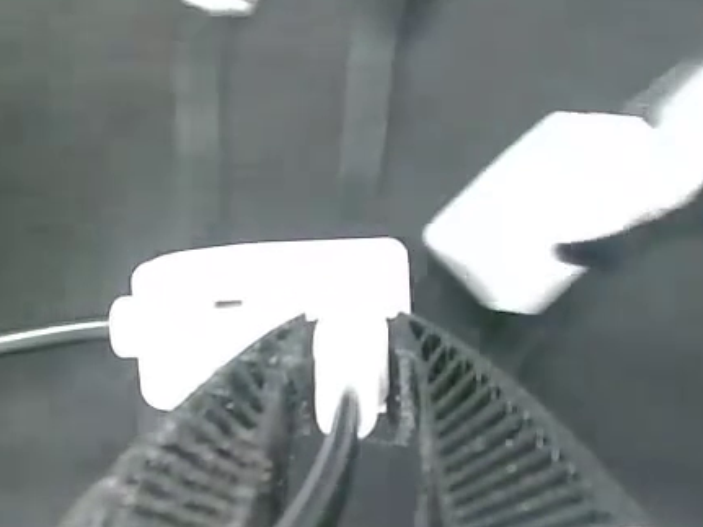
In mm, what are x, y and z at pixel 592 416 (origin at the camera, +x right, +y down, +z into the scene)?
(66, 42, 201)

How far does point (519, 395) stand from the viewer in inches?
4.17

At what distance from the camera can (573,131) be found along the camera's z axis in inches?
7.23

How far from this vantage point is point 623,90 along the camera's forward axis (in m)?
0.207

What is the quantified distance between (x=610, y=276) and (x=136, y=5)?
0.150 meters

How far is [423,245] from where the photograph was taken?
20.2 centimetres

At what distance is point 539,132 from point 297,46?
0.071 meters

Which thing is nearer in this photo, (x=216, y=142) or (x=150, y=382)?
(x=150, y=382)

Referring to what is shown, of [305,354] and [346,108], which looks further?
[346,108]

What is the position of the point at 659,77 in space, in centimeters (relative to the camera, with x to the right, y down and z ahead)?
(8.9, -5.4, 20.8)

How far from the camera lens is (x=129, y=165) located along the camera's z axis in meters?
0.201

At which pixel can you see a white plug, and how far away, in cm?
(260, 302), 14.2 cm

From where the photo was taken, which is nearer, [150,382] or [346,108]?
[150,382]

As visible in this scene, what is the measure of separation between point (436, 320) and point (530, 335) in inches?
1.05

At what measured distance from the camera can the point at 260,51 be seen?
205 mm

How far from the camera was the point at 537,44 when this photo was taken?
20.7cm

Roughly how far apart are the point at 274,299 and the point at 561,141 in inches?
3.49

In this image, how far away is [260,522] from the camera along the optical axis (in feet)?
0.295
